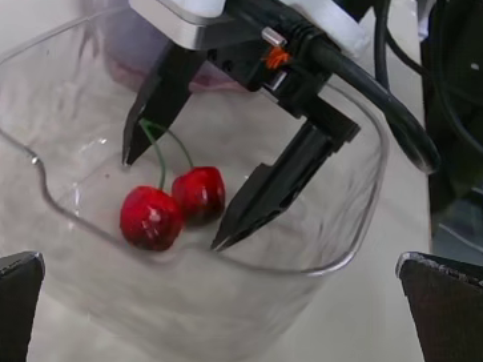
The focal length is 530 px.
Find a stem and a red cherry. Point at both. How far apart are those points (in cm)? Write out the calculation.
Stem: at (141, 123), depth ~ 27.9 cm
Red cherry: at (151, 216), depth ~ 24.8 cm
Difference across the image ~ 5.1 cm
Depth difference = 27.9 - 24.8 = 3.1 cm
Distance = sqrt(difference across the image**2 + depth difference**2) = sqrt(5.1**2 + 3.1**2) = 6.0 cm
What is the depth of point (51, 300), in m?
0.229
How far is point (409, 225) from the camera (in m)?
0.329
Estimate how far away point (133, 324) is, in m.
0.230
